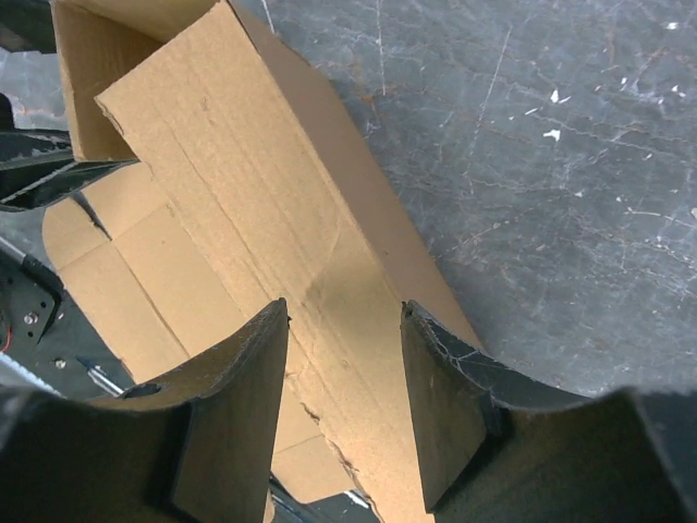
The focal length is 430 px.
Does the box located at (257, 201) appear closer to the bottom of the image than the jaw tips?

no

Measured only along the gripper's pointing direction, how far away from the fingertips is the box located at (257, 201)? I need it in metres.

0.035

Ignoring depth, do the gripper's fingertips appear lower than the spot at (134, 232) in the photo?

yes

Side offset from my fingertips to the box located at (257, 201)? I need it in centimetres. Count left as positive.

3.1

